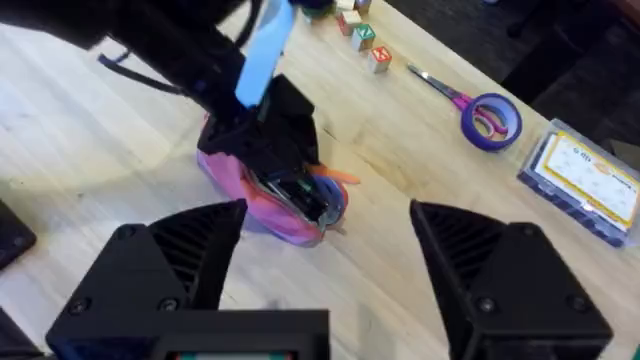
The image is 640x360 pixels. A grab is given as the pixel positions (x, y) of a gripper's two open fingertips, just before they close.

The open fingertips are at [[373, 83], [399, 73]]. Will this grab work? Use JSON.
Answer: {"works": false, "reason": "misses"}

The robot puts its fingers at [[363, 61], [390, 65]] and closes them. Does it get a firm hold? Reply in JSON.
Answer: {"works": true}

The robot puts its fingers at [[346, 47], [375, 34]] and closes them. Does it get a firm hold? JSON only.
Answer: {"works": true}

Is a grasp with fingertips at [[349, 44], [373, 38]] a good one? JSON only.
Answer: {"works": true}

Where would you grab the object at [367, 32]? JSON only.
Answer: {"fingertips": [[344, 45], [378, 38]]}

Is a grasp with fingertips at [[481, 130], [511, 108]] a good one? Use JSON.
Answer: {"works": true}

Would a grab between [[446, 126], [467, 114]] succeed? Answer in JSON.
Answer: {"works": false, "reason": "finger_hits_object"}

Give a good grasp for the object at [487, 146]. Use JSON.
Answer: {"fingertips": [[454, 102], [480, 127]]}

